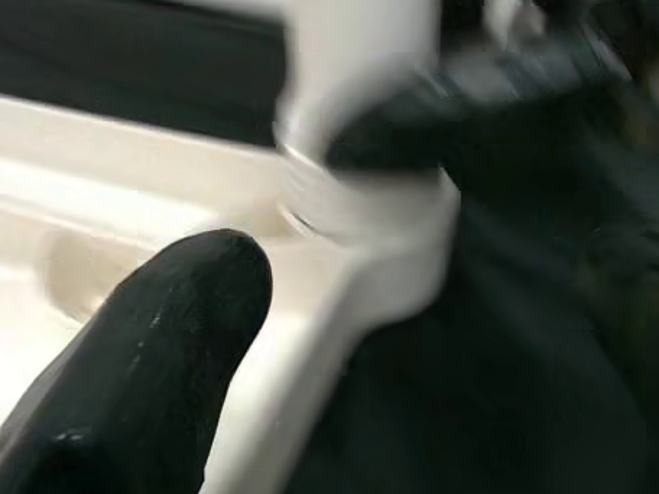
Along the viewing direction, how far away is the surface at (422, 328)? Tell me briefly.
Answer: 193 millimetres, roughly.
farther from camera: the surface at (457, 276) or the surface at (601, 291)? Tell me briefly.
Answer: The surface at (457, 276) is further away.
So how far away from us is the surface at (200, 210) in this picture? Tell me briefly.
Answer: The camera is 215 millimetres from the surface at (200, 210).
